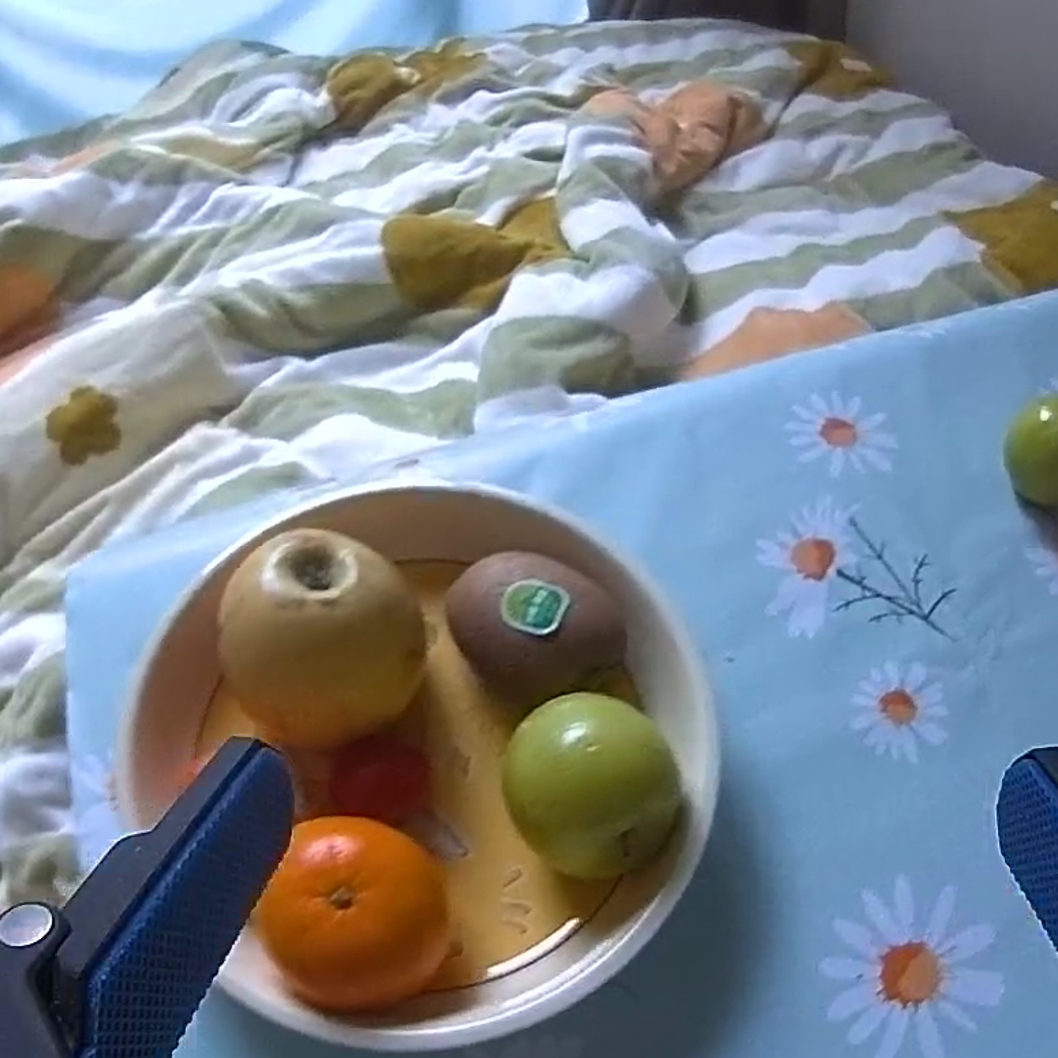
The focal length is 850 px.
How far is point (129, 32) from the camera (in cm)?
101.8
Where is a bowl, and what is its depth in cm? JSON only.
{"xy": [545, 938], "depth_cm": 23.4}
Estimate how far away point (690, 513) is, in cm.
35.3
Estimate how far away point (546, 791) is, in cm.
22.0
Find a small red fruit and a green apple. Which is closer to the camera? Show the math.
Small red fruit: pixel (378, 778), depth ≈ 24.5 cm
Green apple: pixel (590, 771), depth ≈ 22.1 cm
Depths: 22.1 < 24.5
Answer: green apple
